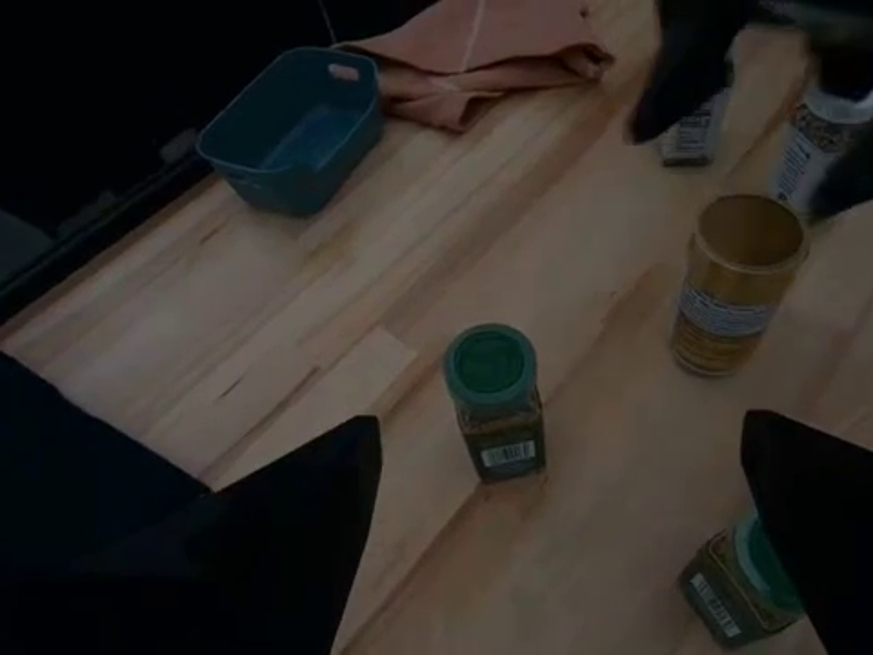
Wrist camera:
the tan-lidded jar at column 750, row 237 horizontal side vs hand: right
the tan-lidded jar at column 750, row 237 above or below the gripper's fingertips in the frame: above
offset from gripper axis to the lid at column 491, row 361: 1.9 cm left, 5.5 cm down
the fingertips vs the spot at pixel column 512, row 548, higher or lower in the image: higher
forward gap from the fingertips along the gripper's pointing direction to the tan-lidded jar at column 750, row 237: 20.7 cm
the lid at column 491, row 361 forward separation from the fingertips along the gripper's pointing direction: 16.6 cm
